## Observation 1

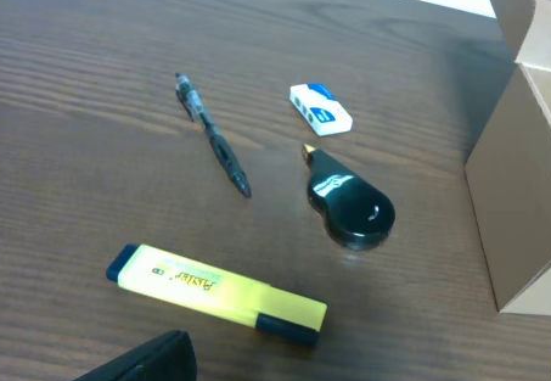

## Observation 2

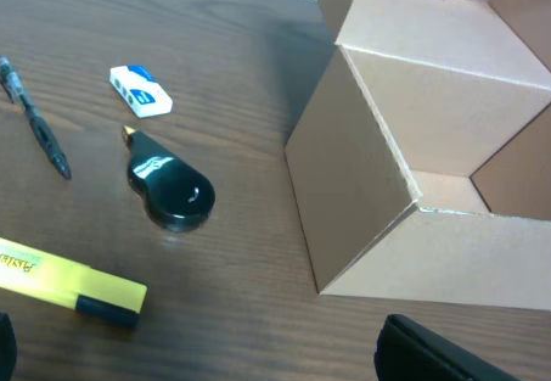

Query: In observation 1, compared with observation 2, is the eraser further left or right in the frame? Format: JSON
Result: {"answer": "right"}
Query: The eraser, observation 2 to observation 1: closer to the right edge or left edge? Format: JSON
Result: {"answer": "right edge"}
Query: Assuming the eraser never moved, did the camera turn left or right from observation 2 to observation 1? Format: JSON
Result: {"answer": "left"}
